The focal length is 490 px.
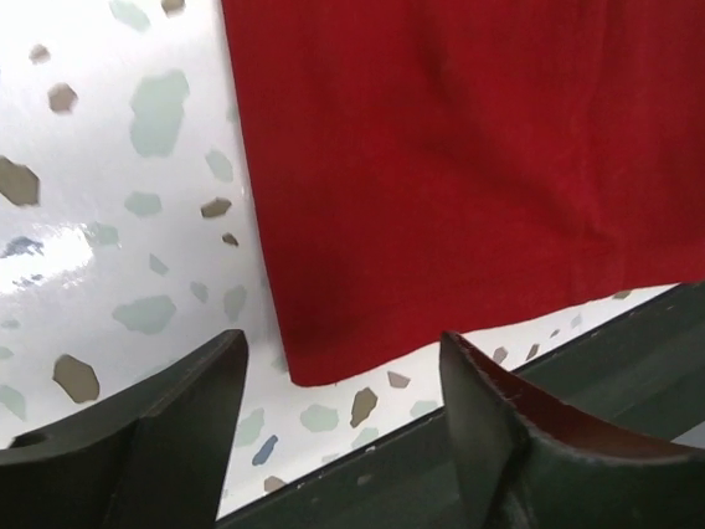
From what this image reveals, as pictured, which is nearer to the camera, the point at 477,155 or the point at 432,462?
the point at 477,155

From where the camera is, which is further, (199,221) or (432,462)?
(432,462)

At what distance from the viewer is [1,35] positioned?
132 mm

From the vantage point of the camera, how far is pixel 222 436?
122mm

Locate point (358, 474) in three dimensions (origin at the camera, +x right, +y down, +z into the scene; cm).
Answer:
(0.3, 10.0, 23.0)

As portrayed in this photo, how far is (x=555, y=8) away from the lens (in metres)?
0.177

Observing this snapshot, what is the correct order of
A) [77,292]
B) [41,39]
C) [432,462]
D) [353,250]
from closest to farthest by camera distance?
[41,39] < [77,292] < [353,250] < [432,462]

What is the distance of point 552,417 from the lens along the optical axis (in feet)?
0.261

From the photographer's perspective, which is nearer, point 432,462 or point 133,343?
point 133,343

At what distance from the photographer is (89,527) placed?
2.51 inches

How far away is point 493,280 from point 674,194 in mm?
106

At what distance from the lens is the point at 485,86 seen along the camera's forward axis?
0.178m

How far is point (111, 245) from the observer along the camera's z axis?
160mm

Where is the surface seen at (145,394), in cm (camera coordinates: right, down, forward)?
(-3.9, 2.5, 9.3)

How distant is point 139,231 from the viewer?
0.529 feet

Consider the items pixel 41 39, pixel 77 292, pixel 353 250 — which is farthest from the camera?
pixel 353 250

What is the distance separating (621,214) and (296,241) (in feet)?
0.511

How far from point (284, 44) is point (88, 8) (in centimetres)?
5.5

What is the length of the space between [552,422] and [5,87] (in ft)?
0.526

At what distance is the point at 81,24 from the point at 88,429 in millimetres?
116

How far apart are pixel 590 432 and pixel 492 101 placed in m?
0.142

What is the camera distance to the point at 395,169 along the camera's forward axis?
0.598 ft

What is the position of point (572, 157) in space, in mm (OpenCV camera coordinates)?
(94, -46, 203)
